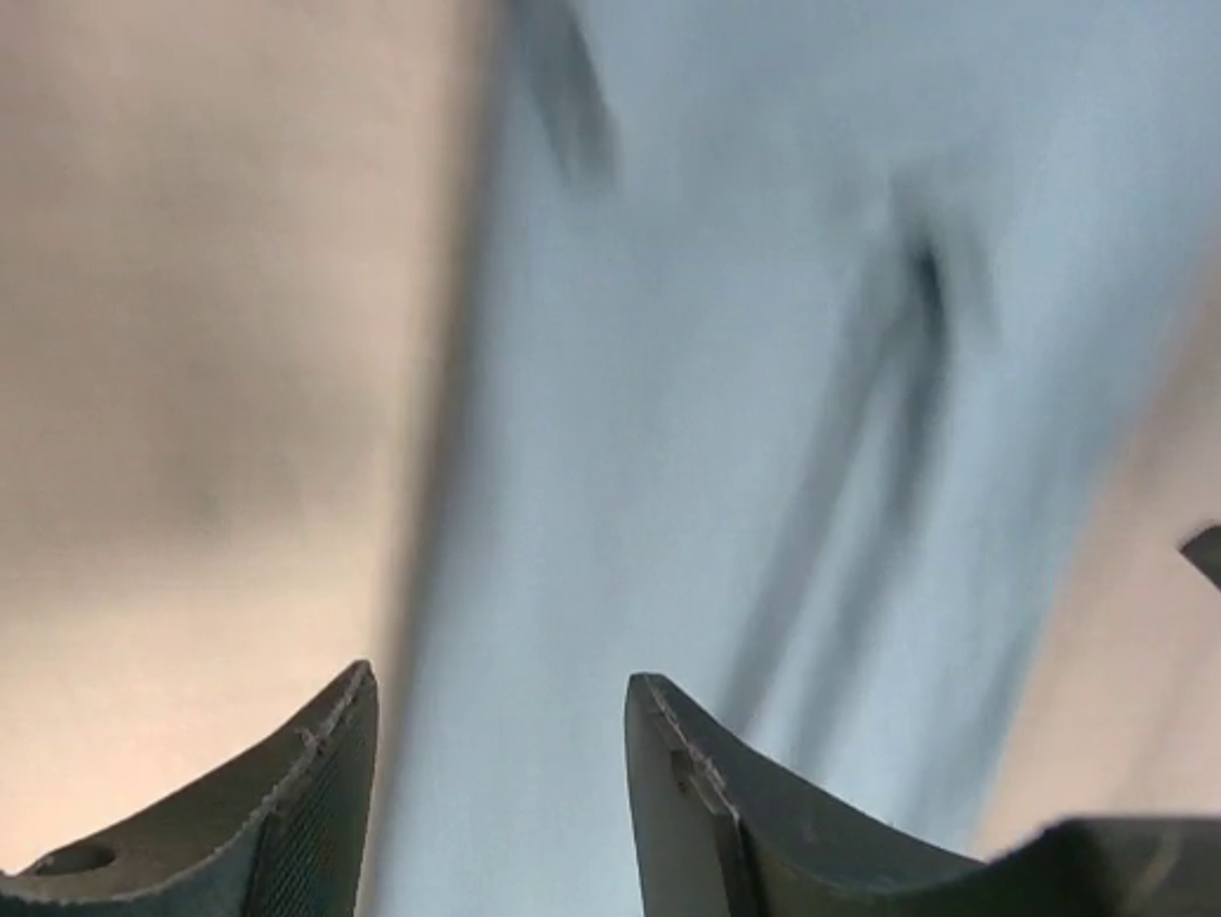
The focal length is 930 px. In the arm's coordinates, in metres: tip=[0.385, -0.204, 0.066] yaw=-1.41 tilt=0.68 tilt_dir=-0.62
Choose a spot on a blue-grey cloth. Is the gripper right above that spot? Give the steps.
Blue-grey cloth: pixel (821, 342)
Where the gripper would land: (382, 568)
Error right in the picture ≈ 0.115 m
Error up in the picture ≈ 0.037 m
Picture right, in the arm's axes = (cos(yaw), sin(yaw)) = (cos(-1.41), sin(-1.41)) = (0.160, -0.987)
Picture up, in the arm's axes = (-sin(yaw), cos(yaw)) = (0.987, 0.160)
Move = error right × picture right + error up × picture up = 0.115 × (0.160, -0.987) + 0.037 × (0.987, 0.160) = (0.055, -0.108) m
Target = tip + move = (0.385, -0.204) + (0.055, -0.108) = (0.440, -0.312) m
Length of the move = √(0.055² + (-0.108)²) = 0.121 m
Lined up (within 0.02 m)? 0.121 ≥ 0.02, so no
